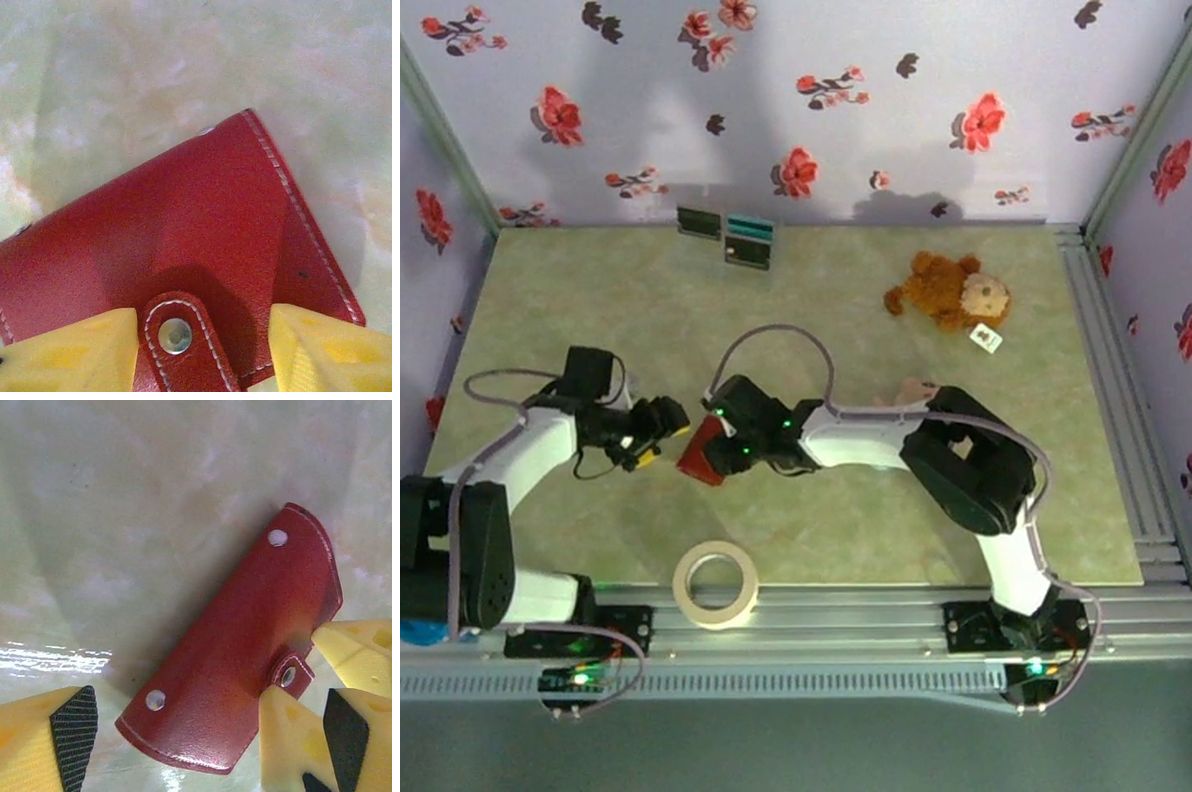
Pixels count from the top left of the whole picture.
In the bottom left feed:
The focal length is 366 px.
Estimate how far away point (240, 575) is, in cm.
13.8
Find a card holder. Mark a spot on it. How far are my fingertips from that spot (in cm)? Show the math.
Where the fingertips would meet: at (209, 682), depth ≈ 9.5 cm
Card holder: at (233, 625), depth ≈ 13.2 cm
Ahead = object depth - fingertip depth = 13.2 - 9.5 = 3.7 cm
Right of the fingertips ≈ 0.9 cm
Down from the fingertips ≈ -0.9 cm
Total distance = sqrt(ahead^2 + right^2 + down^2) = sqrt(3.7^2 + 0.9^2 + (-0.9)^2) = 3.9 cm
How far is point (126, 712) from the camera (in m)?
0.127
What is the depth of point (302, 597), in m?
0.152
